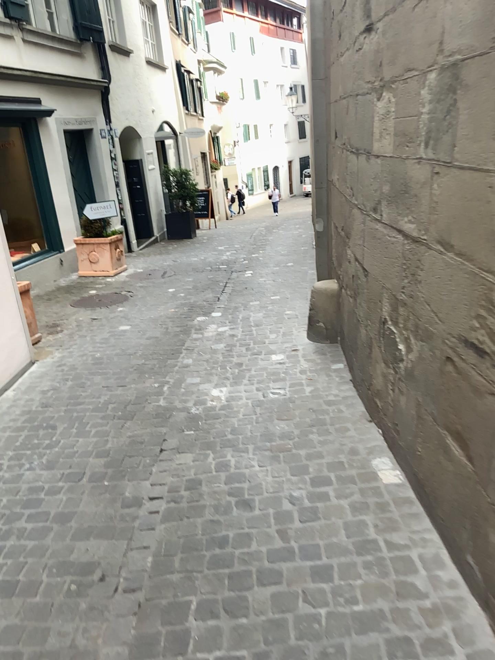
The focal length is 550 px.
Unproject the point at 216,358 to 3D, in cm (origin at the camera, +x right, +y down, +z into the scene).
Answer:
(-23, 27, 422)

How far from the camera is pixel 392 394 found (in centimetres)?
264

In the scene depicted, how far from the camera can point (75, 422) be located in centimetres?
333

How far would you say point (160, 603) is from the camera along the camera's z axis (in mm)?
1959

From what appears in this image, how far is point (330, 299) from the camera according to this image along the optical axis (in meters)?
4.36

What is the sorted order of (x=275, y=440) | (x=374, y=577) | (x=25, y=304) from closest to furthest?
(x=374, y=577), (x=275, y=440), (x=25, y=304)

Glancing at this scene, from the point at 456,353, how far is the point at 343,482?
3.12 feet

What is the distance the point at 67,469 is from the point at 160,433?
0.55 metres

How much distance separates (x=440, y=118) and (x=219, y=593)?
5.99ft

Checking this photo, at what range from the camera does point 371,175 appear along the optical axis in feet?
9.12

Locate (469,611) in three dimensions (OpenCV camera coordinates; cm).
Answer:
(71, 92, 175)

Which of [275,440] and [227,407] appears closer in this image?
[275,440]

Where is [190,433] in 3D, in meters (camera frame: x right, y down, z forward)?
(-0.32, 0.63, 3.13)

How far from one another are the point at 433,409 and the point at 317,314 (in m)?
2.42

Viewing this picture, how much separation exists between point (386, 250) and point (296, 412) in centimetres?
114

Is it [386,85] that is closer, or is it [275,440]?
[386,85]

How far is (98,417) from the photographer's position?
338 centimetres

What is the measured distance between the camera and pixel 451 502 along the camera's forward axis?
6.19 feet

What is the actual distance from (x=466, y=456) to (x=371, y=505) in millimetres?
639

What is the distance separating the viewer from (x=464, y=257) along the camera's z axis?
174 cm

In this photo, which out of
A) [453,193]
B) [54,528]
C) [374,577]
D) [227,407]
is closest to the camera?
[453,193]

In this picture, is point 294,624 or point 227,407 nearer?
point 294,624

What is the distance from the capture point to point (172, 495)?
2566 mm
